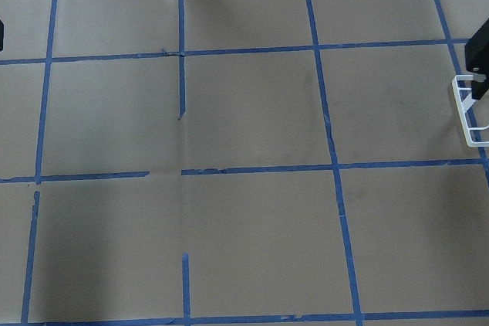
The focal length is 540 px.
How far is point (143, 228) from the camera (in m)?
0.846
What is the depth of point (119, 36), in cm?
100.2
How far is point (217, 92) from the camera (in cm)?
94.6
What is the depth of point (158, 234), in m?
0.842
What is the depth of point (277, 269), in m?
0.806
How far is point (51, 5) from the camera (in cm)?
104.4
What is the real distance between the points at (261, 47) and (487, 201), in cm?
44.9
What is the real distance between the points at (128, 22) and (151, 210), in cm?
38.5
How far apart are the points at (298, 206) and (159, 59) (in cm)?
36.7
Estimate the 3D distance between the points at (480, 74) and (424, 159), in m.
0.392
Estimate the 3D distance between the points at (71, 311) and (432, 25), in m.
0.807
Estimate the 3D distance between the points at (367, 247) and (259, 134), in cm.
24.8
